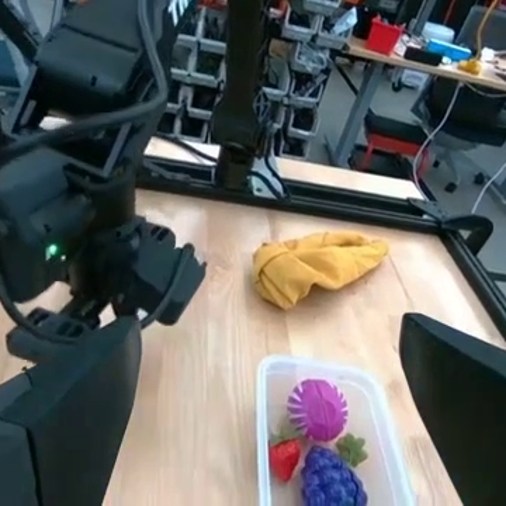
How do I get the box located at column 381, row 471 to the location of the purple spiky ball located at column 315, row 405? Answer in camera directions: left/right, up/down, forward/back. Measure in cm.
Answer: 5.2 cm to the left, 5.0 cm up, 2.0 cm forward
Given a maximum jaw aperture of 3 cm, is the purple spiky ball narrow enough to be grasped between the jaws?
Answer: no
